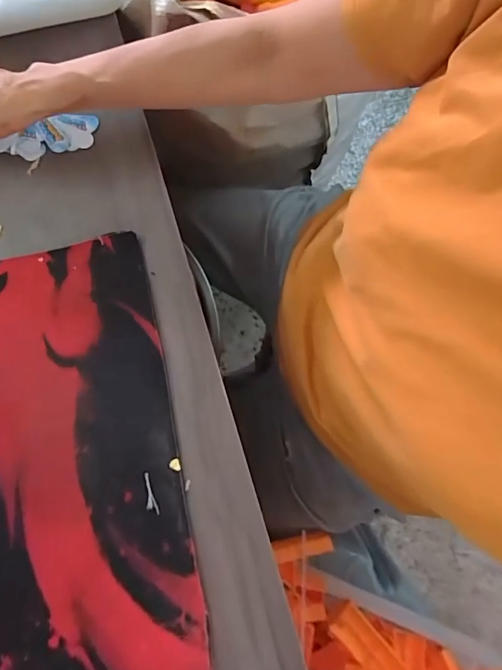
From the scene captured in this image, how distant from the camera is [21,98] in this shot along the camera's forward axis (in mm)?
303

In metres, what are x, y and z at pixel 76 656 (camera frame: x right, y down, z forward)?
(-0.125, 0.208, 0.369)

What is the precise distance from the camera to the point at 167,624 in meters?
0.374

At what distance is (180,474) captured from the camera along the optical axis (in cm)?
38.2

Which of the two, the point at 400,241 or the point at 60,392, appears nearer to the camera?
the point at 400,241

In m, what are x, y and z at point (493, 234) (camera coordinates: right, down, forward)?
(0.106, -0.049, 0.207)

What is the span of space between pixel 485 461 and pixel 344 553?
50.0 cm

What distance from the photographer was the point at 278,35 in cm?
29.1

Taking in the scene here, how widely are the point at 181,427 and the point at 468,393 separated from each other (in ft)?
0.704

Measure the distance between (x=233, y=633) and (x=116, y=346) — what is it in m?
0.212

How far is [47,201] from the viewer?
0.380m

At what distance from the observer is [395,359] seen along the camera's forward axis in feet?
0.942

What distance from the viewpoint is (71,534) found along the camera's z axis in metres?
0.371

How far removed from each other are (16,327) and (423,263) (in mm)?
319

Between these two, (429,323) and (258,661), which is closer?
(429,323)

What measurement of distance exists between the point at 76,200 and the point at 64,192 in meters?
0.016

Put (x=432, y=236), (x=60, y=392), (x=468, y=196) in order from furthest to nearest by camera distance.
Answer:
(x=60, y=392), (x=432, y=236), (x=468, y=196)

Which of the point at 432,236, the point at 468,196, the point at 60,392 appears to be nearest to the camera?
the point at 468,196

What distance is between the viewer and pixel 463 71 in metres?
0.207

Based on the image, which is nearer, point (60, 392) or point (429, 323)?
point (429, 323)

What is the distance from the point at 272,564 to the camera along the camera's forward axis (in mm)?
381

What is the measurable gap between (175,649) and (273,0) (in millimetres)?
669

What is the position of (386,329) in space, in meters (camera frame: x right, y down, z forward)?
(0.078, -0.010, 0.288)
